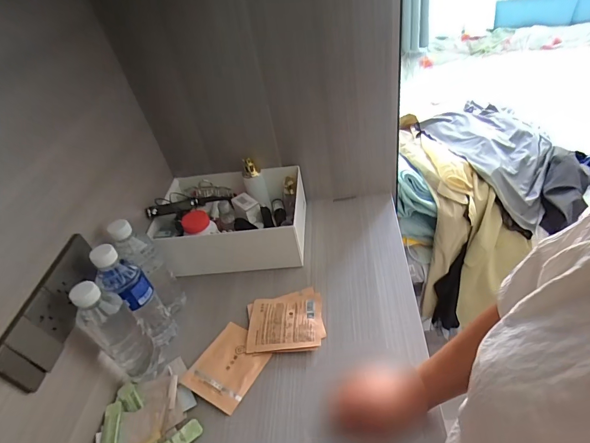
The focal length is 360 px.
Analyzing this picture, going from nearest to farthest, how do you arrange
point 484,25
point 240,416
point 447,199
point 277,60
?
point 240,416 → point 277,60 → point 447,199 → point 484,25

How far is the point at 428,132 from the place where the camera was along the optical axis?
1.120m

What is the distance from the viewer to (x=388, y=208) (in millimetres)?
834

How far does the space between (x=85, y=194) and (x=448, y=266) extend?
2.841 ft

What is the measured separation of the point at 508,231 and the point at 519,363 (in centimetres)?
81.4

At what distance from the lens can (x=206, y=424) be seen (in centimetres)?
54.7

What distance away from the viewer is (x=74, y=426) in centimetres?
53.4

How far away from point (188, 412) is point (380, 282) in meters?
0.391

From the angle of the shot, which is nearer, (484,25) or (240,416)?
(240,416)

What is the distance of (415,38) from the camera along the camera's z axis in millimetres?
1885

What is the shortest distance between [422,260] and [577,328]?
808mm

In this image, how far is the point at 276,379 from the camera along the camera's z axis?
0.576 m

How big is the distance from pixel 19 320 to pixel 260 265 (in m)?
0.390

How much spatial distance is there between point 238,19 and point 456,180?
0.669 metres

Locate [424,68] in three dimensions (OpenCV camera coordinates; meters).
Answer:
(0.695, -0.814, 1.878)

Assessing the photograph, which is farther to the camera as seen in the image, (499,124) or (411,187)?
(499,124)

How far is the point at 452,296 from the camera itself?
976 millimetres

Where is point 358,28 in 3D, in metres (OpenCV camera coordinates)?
(0.138, -0.412, 0.764)

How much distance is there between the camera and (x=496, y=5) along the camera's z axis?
1834 millimetres

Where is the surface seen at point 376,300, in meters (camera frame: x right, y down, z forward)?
(0.154, 0.147, 0.666)

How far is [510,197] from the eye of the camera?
96.0 cm

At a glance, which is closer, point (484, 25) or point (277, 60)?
point (277, 60)

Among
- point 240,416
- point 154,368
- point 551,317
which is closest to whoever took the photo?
point 551,317
